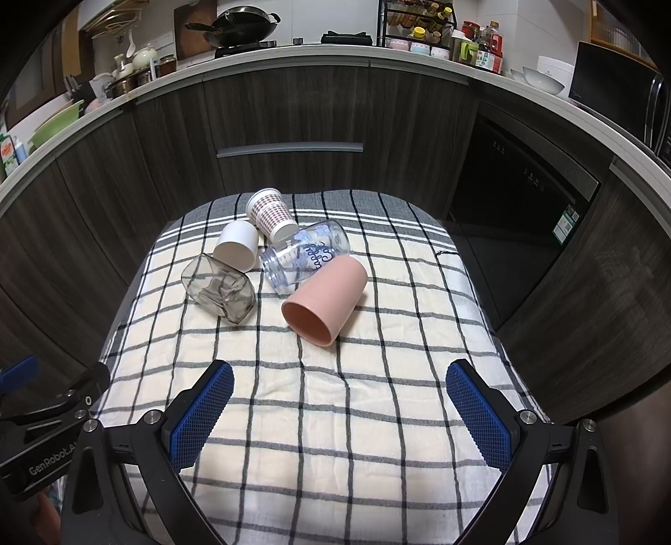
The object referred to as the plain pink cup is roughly 12.3 centimetres long.
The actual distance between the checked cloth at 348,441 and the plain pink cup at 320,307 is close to 15.5 centimetres.
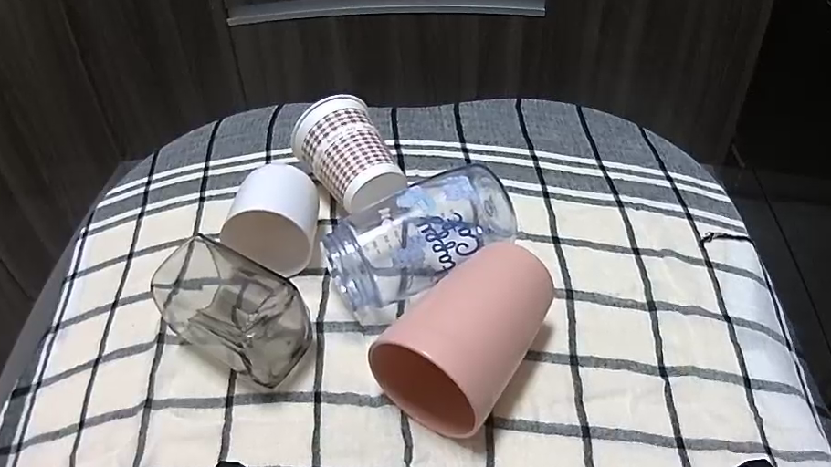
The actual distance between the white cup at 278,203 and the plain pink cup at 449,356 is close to 17.6 centimetres.
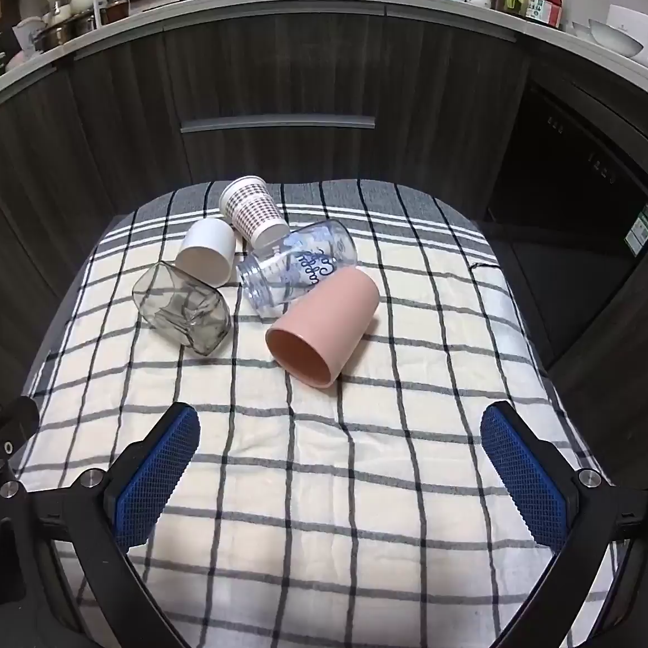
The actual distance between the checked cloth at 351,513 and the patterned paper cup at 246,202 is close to 37.1 centimetres.
